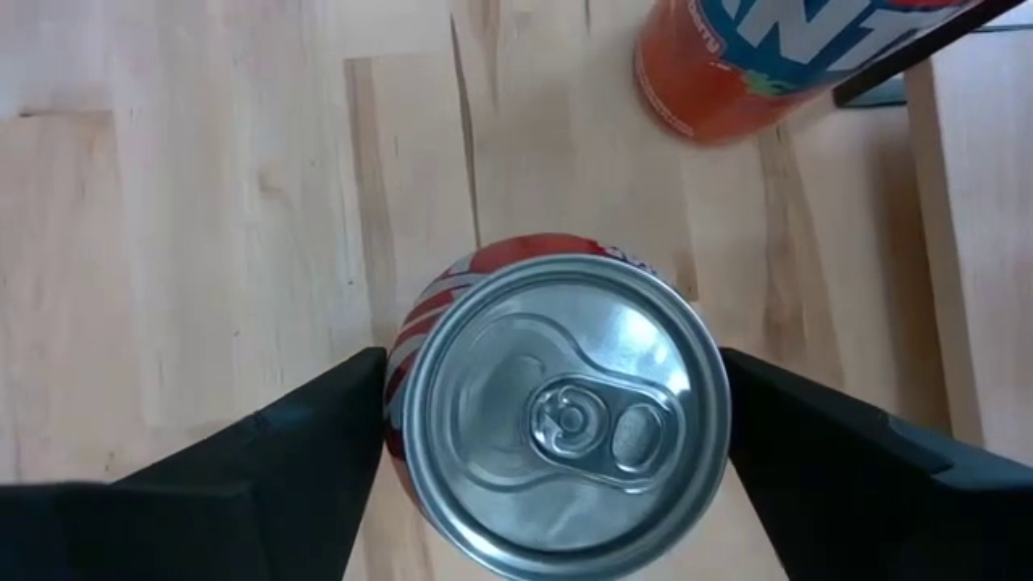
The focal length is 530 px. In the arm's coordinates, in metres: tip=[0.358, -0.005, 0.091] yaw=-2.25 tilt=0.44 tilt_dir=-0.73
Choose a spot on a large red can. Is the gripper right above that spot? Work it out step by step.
Large red can: at (557, 409)
Spot straight below the gripper: (564, 376)
Offset right in the image ≈ -0.003 m
Offset up in the image ≈ -0.004 m
Image right, in the arm's axes = (cos(yaw), sin(yaw)) = (cos(-2.25), sin(-2.25)) = (-0.628, -0.778)
Image up, in the arm's axes = (-sin(yaw), cos(yaw)) = (0.778, -0.628)
Move = offset right × image right + offset up × image up = -0.003 × (-0.628, -0.778) + (-0.004) × (0.778, -0.628) = (-0.001, 0.005) m
Target = tip + move = (0.358, -0.005) + (-0.001, 0.005) = (0.357, 0.000) m
Length of the move = √((-0.001)² + 0.005²) = 0.005 m
Lined up (within 0.02 m)? 0.005 < 0.02, so yes
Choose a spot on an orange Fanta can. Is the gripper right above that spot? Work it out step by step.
Orange Fanta can: at (736, 57)
Spot straight below the gripper: (564, 376)
Offset right in the image ≈ 0.054 m
Offset up in the image ≈ 0.087 m
Image right, in the arm's axes = (cos(yaw), sin(yaw)) = (cos(-2.25), sin(-2.25)) = (-0.628, -0.778)
Image up, in the arm's axes = (-sin(yaw), cos(yaw)) = (0.778, -0.628)
Move = offset right × image right + offset up × image up = 0.054 × (-0.628, -0.778) + 0.087 × (0.778, -0.628) = (0.034, -0.097) m
Target = tip + move = (0.358, -0.005) + (0.034, -0.097) = (0.392, -0.102) m
Length of the move = √(0.034² + (-0.097)²) = 0.103 m
Lined up (within 0.02 m)? 0.103 ≥ 0.02, so no
